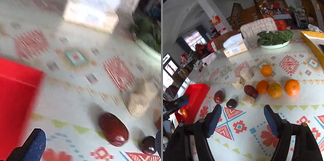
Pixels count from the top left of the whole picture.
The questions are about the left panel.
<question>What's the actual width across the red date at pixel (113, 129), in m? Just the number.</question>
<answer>0.031</answer>
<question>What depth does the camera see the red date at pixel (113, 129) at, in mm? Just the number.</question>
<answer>203</answer>
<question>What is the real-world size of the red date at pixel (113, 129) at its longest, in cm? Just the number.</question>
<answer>5.2</answer>
